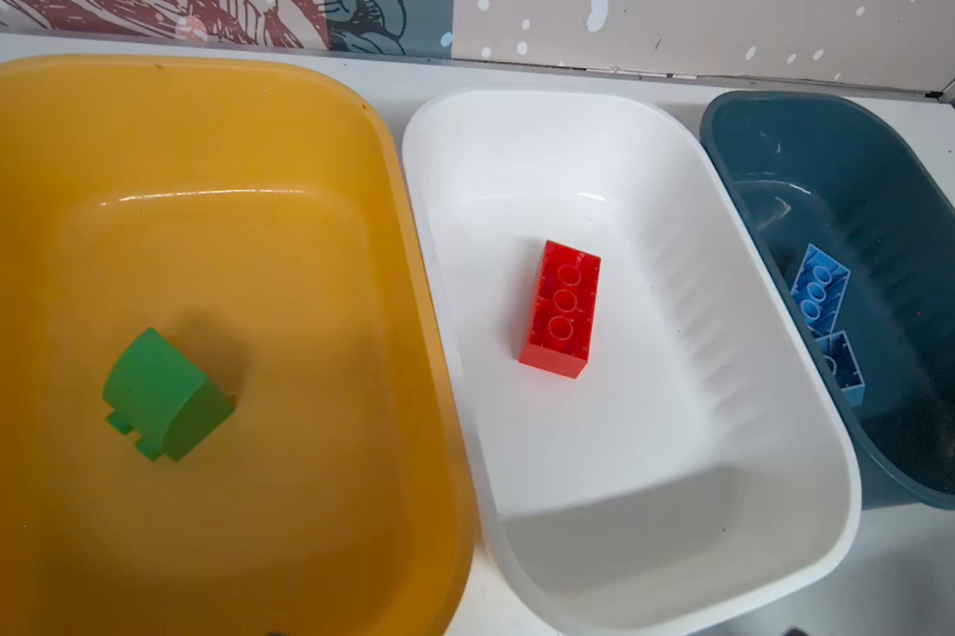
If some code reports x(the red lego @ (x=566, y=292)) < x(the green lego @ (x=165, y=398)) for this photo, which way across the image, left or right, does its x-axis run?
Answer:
left
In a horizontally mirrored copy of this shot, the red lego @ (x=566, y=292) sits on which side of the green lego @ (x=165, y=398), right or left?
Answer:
left
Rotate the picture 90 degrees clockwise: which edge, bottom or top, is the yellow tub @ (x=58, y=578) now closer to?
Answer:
top
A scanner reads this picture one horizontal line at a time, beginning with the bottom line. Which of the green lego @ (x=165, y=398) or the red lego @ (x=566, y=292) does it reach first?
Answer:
the green lego
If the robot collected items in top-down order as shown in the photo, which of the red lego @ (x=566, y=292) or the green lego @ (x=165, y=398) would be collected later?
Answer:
the green lego
